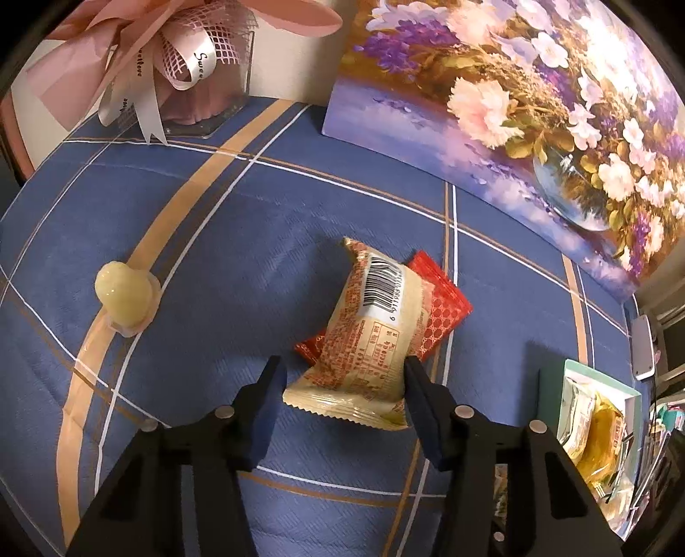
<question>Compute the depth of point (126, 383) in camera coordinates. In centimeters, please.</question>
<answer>Somewhere near 11.7 cm.</answer>
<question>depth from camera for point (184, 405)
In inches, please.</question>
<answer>Maybe 4.8 in.</answer>
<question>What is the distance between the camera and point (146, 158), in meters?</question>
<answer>I'd estimate 0.197 m.</answer>
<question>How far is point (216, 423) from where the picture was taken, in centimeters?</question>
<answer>7.0 cm from the camera.</answer>
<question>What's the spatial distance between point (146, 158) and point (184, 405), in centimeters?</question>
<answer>It comes to 25.4 cm.</answer>
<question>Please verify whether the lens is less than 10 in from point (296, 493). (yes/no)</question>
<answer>yes</answer>
